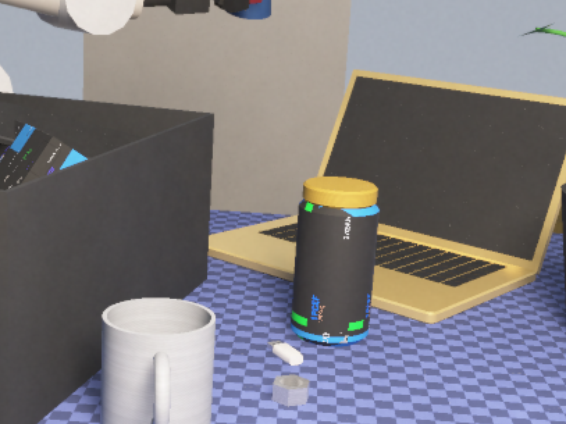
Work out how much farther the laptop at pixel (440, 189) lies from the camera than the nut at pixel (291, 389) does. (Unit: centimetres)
44.7 cm
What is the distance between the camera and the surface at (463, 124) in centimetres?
119.7 cm
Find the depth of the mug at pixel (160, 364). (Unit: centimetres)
63.0 cm
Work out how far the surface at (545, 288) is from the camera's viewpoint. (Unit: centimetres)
107.7 cm
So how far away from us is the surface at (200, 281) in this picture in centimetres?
101.7 cm
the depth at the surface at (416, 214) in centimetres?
119.9 cm
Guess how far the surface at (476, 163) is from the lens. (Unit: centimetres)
117.3 cm
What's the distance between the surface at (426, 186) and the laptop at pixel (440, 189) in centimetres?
1.9 cm
